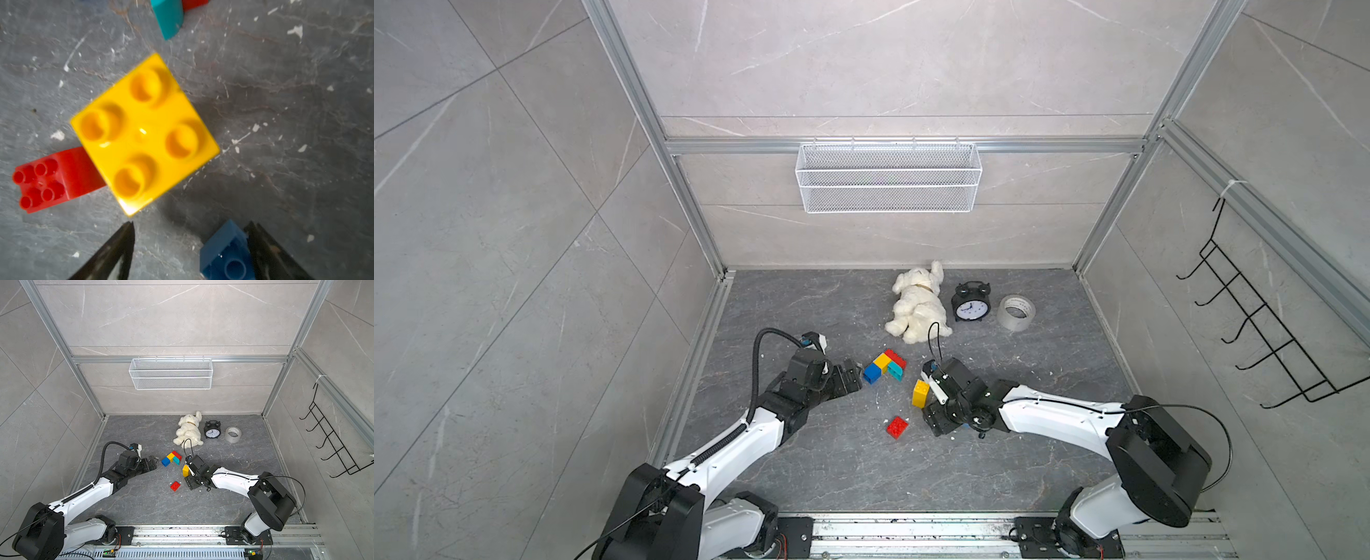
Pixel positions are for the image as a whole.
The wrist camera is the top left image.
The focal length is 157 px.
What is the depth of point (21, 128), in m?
0.13
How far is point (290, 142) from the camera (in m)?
0.11
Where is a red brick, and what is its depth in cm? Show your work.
Position in the image: (51, 182)
Edges: (48, 155), (65, 201)
Apparent size = sqrt((65 - 48)^2 + (201 - 155)^2) = 49 px
True size: about 3.1 cm
Depth = focal length * true size / apparent size = 157 * 3.1 / 49 = 9.9 cm
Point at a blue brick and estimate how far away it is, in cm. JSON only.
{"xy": [223, 254], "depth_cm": 9.5}
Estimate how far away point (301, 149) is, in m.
0.11
